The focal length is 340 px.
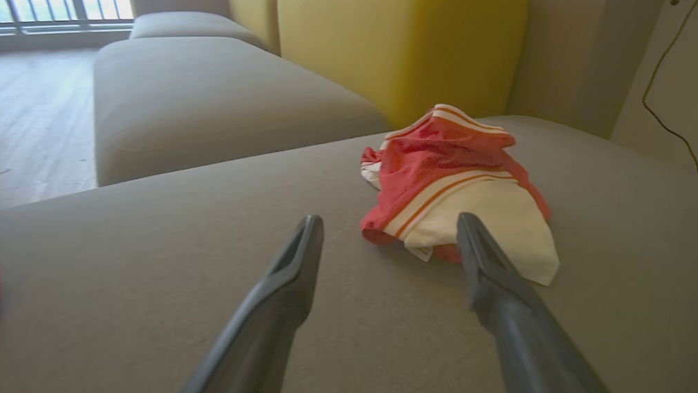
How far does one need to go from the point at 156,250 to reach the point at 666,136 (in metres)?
0.993

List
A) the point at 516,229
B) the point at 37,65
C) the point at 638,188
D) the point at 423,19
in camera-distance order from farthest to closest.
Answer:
the point at 37,65 > the point at 423,19 > the point at 638,188 > the point at 516,229

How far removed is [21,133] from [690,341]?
76.74 inches

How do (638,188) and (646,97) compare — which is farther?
(646,97)

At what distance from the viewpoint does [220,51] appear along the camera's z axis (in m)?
1.083

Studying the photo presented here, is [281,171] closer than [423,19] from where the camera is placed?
Yes

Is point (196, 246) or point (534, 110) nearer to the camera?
point (196, 246)

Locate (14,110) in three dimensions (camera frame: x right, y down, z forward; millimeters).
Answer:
(-1495, -381, 1567)

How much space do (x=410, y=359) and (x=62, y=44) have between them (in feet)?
11.567

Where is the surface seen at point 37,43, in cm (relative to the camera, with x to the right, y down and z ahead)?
(-233.8, -114.6, 258.2)

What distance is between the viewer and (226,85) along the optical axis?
77.8 cm

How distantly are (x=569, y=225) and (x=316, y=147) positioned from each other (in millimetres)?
326

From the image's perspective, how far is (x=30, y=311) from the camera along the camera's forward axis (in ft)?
0.836

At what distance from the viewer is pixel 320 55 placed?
1.072m

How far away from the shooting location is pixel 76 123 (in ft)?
4.826

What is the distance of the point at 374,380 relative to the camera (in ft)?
0.713

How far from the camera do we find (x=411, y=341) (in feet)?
0.779

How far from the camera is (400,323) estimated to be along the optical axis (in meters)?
0.248

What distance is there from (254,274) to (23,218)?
0.255 m

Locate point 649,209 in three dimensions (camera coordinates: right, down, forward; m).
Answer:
(0.368, 0.017, 0.374)

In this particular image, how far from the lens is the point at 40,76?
1.979 metres

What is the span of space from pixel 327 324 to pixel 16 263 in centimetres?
26.4

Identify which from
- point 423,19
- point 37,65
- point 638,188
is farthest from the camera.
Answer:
point 37,65
